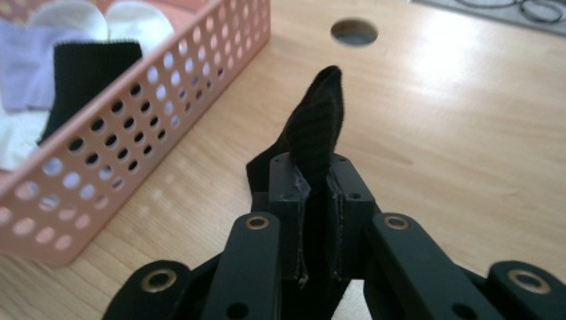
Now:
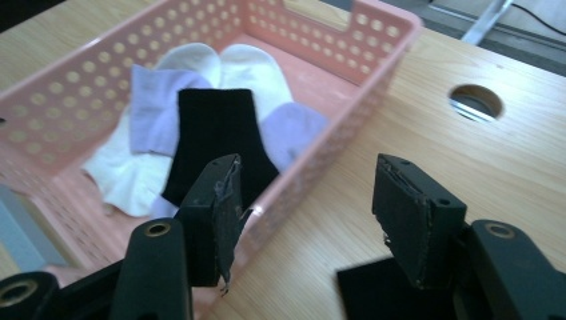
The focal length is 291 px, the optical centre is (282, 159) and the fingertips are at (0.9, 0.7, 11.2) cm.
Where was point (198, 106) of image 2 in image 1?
[77, 59]
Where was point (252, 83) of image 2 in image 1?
[140, 36]
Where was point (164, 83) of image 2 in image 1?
[40, 40]
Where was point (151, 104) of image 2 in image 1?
[24, 60]
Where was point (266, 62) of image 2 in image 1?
[155, 17]
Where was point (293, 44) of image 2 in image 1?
out of view
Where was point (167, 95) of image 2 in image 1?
[44, 52]
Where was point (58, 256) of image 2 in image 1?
out of view
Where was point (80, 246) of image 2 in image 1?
out of view
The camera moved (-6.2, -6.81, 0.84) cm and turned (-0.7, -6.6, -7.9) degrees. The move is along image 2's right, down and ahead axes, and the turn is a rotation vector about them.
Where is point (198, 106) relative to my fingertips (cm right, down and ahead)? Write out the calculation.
Match in image 1: (77, 59)
Lens distortion: small
With the camera's turn undone = (77, 59) rotated by (0.7, 6.6, 7.9) degrees = (137, 38)
Parallax in y = 38 - 106 = -68 px
Pixels from centre = 38 - 159 = -121 px
Depth = (focal length * move down - pixels from centre * move ahead) / parallax = (291 * (-6.81) - (-121) * 0.84) / (-68) = (-1981.71 - (-101.64)) / (-68) = -1880.07 / (-68) = 27.6 cm
Right of the camera = (x - centre x) * depth / focal length = (198 - 282) * 27.6 / 291 = -8.0 cm
Down from the camera = (y - centre y) * depth / focal length = (106 - 159) * 27.6 / 291 = -5.0 cm
Offset = (right, down, depth) - fingertips = (-8.0, -5.0, 27.6) - (0.9, 0.7, 11.2) = (-8.9, -5.7, 16.4) cm
Between the fingers? no
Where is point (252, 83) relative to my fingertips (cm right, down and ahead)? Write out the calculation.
Match in image 1: (140, 36)
Lens distortion: small
With the camera's turn undone = (140, 36) rotated by (0.7, 6.6, 7.9) degrees = (196, 22)
Parallax in y = 22 - 83 = -61 px
Pixels from centre = 22 - 159 = -137 px
Depth = (focal length * move down - pixels from centre * move ahead) / parallax = (291 * (-6.81) - (-137) * 0.84) / (-61) = (-1981.71 - (-115.08)) / (-61) = -1866.63 / (-61) = 30.6 cm
Right of the camera = (x - centre x) * depth / focal length = (252 - 282) * 30.6 / 291 = -3.2 cm
Down from the camera = (y - centre y) * depth / focal length = (83 - 159) * 30.6 / 291 = -8.0 cm
Offset = (right, down, depth) - fingertips = (-3.2, -8.0, 30.6) - (0.9, 0.7, 11.2) = (-4.1, -8.7, 19.4) cm
Between the fingers? no
